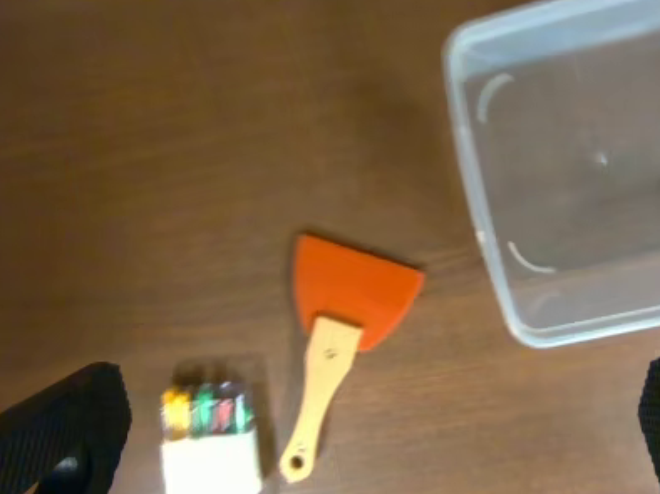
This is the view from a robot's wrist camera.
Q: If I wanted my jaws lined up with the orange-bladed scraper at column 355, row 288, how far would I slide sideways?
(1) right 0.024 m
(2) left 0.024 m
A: 2
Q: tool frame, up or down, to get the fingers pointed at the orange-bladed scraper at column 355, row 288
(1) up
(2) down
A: 2
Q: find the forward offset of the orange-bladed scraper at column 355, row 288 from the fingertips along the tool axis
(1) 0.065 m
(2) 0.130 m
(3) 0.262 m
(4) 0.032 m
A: 3
